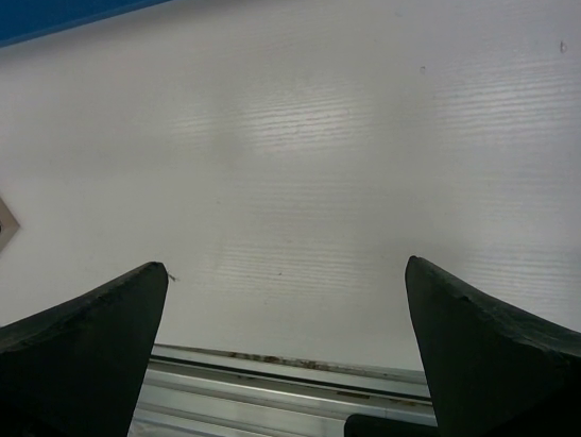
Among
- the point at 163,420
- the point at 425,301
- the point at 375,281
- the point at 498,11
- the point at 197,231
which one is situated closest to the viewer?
the point at 425,301

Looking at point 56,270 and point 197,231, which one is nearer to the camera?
point 197,231

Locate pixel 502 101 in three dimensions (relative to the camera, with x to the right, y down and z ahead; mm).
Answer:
(152, -83, 293)

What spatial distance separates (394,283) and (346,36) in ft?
0.653

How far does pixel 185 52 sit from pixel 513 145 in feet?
0.932

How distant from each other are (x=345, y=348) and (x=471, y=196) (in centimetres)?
16.3

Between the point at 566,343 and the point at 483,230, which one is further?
the point at 483,230

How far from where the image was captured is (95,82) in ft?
1.362

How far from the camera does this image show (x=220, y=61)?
366mm

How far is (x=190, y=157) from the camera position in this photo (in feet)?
1.275

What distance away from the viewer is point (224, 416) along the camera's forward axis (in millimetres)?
413

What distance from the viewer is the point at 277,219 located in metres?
0.366

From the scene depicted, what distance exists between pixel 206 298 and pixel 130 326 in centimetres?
28.9

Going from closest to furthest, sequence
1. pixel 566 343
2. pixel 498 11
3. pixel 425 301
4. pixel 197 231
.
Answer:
pixel 566 343, pixel 425 301, pixel 498 11, pixel 197 231

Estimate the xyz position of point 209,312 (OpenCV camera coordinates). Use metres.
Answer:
(-0.077, 0.089, 0.403)

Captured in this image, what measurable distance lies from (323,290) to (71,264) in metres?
0.282

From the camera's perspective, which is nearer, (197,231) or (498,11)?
(498,11)

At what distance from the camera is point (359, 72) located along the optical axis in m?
0.326

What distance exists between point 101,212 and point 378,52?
311mm

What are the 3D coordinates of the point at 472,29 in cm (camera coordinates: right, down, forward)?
(13.0, -13.6, 29.4)

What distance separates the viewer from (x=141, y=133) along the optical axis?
40.4 cm

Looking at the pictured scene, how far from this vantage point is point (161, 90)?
390 mm

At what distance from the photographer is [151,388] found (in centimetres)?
44.0
